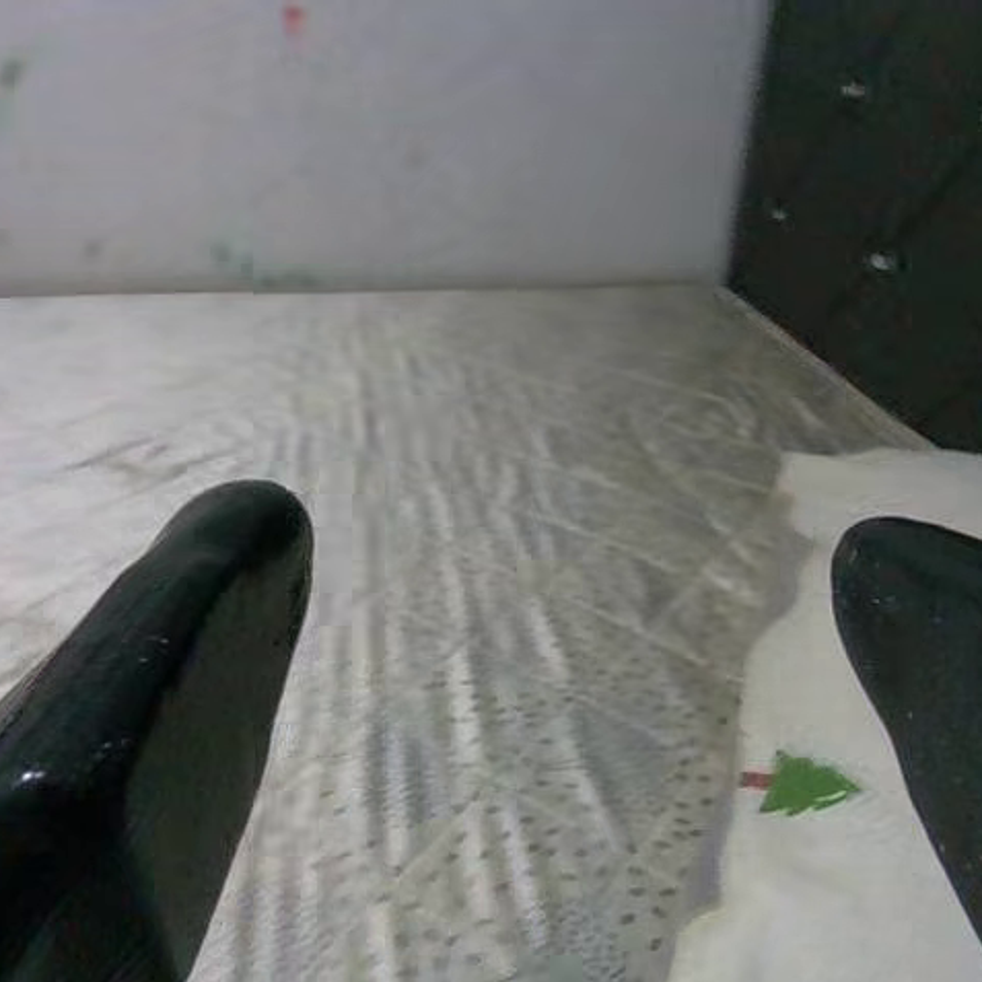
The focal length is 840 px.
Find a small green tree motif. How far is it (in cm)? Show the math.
Pixel: (797, 785)
Edge pixels: (768, 780), (844, 799)
Size in pixels = sqrt((844 - 768)**2 + (799 - 780)**2) = 78 px
Real size ~ 3.6 cm
Depth = focal length * real size / size in pixels = 840 * 3.6 / 78 = 38.8 cm
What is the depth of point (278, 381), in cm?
101.9
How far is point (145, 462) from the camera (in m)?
0.844
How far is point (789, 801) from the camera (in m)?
0.390
